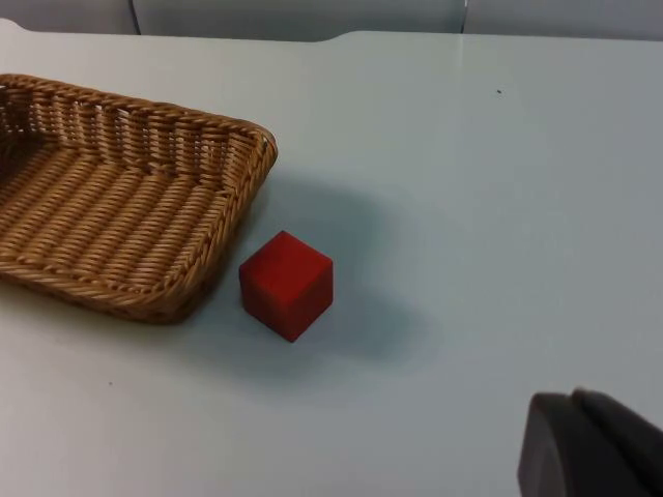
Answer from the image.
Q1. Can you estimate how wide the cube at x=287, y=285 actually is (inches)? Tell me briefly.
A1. I'd estimate 2.7 inches.

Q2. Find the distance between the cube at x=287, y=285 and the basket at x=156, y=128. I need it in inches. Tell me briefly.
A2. 8.2 inches

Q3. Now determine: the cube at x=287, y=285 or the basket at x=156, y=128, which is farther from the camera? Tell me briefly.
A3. The basket is further away.

